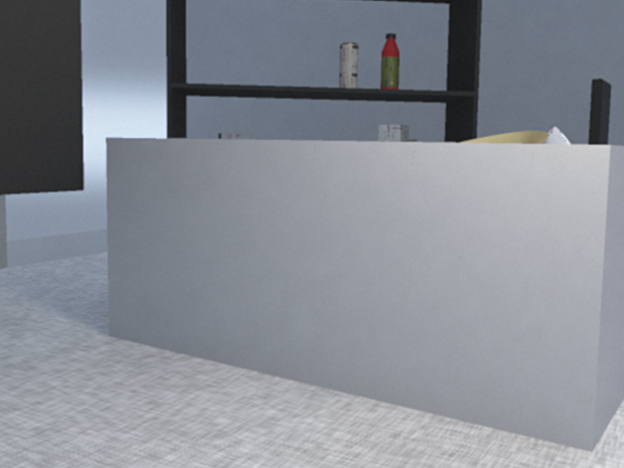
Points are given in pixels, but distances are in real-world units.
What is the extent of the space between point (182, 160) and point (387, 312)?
0.20 meters

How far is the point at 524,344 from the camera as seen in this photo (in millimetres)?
394

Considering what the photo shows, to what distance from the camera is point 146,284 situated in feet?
1.87

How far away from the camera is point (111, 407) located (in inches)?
17.41

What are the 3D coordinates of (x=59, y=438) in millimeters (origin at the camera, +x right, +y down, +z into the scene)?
(-141, 115, 396)

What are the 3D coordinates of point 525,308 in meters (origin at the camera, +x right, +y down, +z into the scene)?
(0.123, 0.043, 0.392)

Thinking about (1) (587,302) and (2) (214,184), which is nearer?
(1) (587,302)

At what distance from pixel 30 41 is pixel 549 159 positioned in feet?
1.40

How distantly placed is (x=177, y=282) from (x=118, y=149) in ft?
0.40

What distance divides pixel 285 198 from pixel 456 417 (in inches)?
7.25

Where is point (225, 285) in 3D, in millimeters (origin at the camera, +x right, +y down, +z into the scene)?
(-64, 38, 520)

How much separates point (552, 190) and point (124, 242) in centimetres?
35.5

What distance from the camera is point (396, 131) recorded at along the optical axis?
189.3 cm

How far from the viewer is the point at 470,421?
1.372 feet

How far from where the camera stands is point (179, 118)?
1968 millimetres

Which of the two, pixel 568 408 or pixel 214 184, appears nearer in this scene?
pixel 568 408

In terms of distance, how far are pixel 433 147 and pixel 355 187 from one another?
6.1cm

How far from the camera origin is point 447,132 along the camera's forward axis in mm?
2136

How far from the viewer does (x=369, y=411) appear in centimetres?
43.7

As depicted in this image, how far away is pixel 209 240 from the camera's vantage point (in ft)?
1.72
